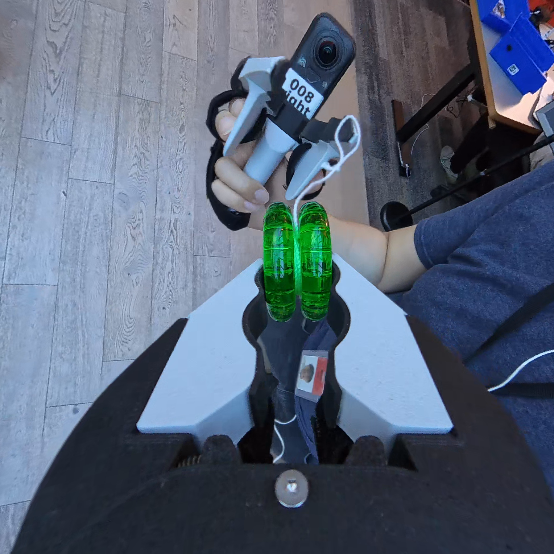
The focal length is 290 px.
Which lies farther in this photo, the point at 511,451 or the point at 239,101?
the point at 239,101

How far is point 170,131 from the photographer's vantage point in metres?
1.483

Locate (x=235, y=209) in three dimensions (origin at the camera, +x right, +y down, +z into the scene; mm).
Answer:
(-33, -57, 257)

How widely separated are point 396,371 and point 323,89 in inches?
11.02

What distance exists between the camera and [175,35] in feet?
5.245

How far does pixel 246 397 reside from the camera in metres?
0.070

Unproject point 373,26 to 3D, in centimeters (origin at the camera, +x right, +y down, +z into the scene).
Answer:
(71.5, -181.0, 212.2)

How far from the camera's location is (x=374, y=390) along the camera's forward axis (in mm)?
68

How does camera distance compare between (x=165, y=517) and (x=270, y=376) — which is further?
(x=270, y=376)

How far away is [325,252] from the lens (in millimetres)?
117

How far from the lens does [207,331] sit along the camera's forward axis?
9.1cm

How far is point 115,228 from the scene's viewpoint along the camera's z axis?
1.319 metres

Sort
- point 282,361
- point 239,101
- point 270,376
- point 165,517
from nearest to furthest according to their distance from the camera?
1. point 165,517
2. point 239,101
3. point 282,361
4. point 270,376

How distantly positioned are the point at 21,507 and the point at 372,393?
1522 mm

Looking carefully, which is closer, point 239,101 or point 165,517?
point 165,517

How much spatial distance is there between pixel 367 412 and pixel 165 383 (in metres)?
0.049

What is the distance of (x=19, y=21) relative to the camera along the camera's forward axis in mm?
1382

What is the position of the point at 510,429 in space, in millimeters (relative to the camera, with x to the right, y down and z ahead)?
(50, 33, 57)

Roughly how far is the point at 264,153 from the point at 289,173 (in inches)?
1.14

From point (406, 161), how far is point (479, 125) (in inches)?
16.58

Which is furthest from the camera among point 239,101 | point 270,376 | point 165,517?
point 270,376

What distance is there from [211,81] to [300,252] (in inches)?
72.12

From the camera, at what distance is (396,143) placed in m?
1.960
